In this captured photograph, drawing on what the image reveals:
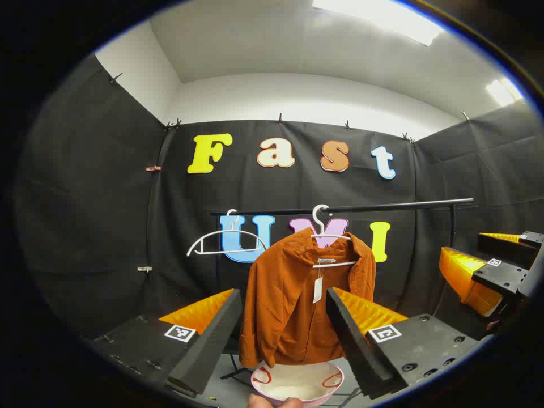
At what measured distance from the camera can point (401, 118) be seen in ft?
4.710

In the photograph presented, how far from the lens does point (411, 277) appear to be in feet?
3.044

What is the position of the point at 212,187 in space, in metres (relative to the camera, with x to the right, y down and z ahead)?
(-0.365, -0.117, 1.069)

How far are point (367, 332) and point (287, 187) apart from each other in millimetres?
1037

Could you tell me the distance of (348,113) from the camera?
1469 mm

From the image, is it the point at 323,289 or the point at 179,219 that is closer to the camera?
the point at 323,289

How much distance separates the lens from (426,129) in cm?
140.8

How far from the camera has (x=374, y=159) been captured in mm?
1108

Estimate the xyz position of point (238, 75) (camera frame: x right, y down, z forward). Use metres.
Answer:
(-0.438, -1.743, 1.616)

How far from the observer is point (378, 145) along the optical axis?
44.58 inches

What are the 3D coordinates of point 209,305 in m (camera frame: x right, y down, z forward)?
(-0.048, 0.085, 0.110)

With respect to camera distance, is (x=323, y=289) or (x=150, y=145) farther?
(x=150, y=145)

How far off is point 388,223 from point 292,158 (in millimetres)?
805

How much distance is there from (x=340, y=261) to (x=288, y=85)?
1.976m

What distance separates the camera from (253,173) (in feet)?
3.585

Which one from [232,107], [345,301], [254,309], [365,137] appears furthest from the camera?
[232,107]

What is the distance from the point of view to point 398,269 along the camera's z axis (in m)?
0.979

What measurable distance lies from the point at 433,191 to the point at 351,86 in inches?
64.57

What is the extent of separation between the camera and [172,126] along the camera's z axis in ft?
3.691

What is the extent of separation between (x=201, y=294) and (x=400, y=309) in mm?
1462

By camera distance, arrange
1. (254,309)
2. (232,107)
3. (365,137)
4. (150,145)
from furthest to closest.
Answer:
1. (232,107)
2. (365,137)
3. (150,145)
4. (254,309)

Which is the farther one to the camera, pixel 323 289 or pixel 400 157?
pixel 400 157

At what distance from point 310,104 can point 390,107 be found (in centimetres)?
97.6
